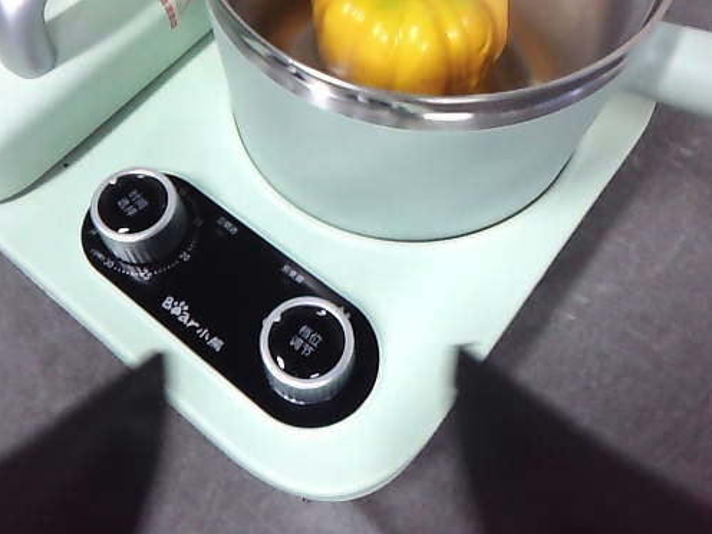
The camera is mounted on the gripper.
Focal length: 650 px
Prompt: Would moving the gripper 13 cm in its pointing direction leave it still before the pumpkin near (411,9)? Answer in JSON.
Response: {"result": true}

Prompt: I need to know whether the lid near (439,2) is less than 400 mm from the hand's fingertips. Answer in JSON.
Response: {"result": true}

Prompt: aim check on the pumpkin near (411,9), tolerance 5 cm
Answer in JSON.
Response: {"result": false}

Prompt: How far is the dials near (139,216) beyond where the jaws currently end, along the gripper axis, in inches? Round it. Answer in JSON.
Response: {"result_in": 5}

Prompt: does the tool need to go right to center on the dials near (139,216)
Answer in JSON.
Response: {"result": false}

